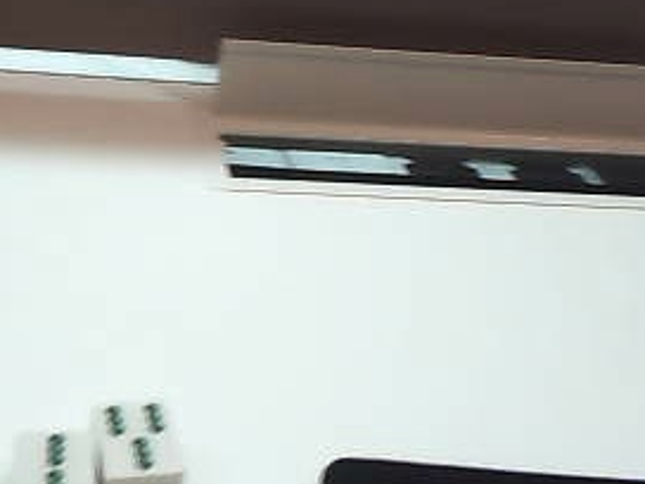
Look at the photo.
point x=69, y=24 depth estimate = 0.733m.
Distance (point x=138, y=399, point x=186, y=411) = 0.022m.
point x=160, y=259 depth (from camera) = 0.590m.
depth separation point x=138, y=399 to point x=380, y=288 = 0.115m.
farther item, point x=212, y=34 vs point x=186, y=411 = Point x=212, y=34.
